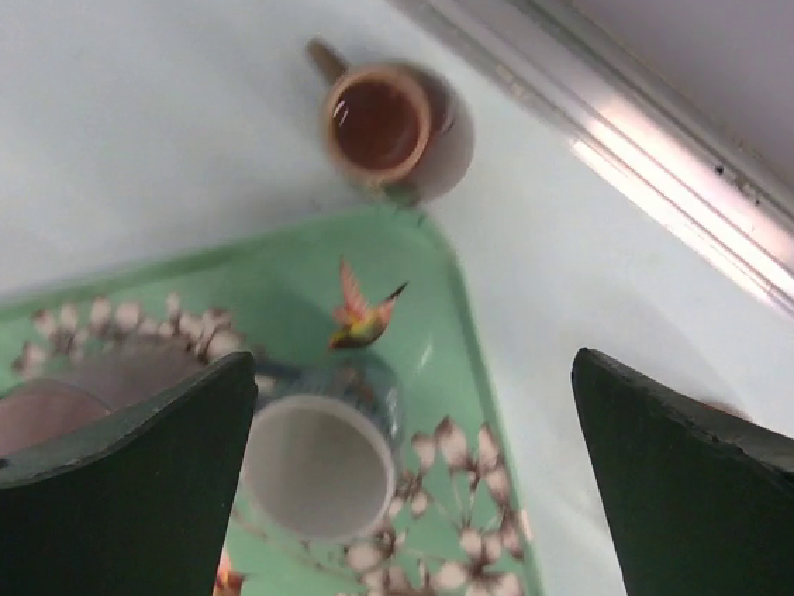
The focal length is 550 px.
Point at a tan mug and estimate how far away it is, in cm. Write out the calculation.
Pixel: (397, 124)
Opposite edges: (366, 192), (400, 61)
Apparent span = sqrt((400 - 366)^2 + (192 - 61)^2) = 135 px
Physical span ≈ 5.0 cm
Depth = focal length * physical span / apparent span = 550 * 5.0 / 135 = 20.4 cm
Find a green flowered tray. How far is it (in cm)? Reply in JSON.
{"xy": [446, 564], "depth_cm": 33.4}
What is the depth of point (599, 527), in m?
0.319
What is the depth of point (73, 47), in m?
0.299
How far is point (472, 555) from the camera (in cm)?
33.1
